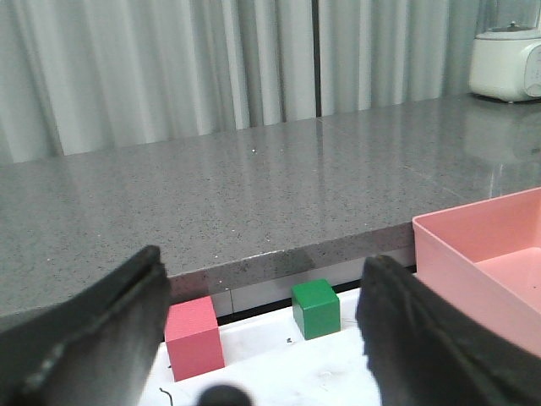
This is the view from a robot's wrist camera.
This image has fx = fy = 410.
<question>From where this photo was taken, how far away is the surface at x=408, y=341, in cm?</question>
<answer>8.7</answer>
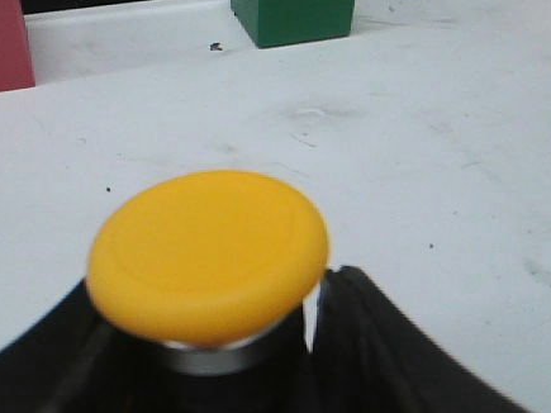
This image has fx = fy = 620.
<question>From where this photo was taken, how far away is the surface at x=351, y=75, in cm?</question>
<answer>28.2</answer>
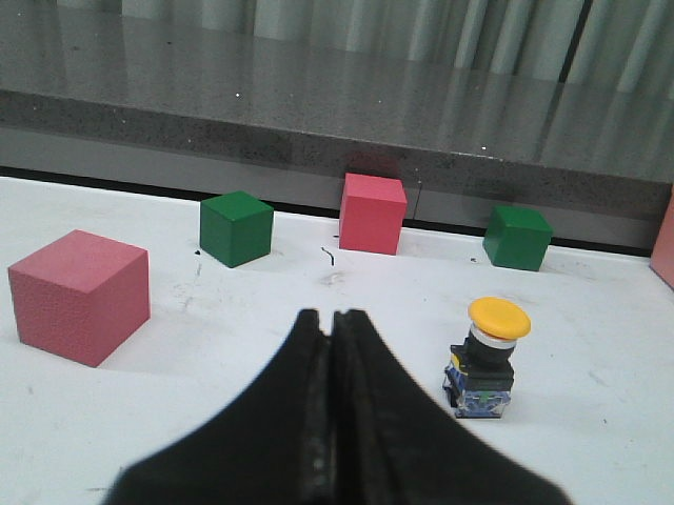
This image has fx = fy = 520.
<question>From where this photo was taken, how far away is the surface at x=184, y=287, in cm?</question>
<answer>42.9</answer>
